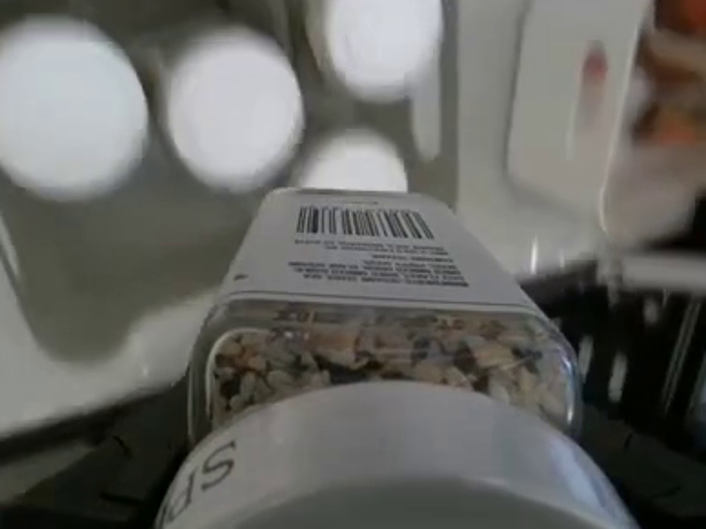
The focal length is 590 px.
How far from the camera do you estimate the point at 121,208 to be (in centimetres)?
28.0

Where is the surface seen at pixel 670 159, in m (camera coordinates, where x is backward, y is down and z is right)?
(-0.440, -0.073, 0.221)

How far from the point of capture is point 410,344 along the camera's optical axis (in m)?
0.075

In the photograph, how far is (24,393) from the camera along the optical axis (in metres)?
0.294

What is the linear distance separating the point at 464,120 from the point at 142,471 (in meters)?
0.330

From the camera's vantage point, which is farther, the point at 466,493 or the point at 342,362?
the point at 342,362

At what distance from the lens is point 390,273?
0.092 meters

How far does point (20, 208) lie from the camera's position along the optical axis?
258 mm

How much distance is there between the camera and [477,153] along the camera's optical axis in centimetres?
37.5

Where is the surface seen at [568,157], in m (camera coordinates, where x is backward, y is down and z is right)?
(-0.386, -0.067, 0.133)

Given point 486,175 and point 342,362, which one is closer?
point 342,362

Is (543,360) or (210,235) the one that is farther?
(210,235)

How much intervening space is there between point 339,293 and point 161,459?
32mm

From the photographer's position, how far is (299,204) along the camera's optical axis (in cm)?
13.5

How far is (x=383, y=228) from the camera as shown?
11.7 centimetres

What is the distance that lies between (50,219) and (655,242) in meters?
0.442

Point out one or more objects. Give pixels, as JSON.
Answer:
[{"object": "clear jar", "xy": [388, 364]}]

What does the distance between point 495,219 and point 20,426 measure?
1.036 ft
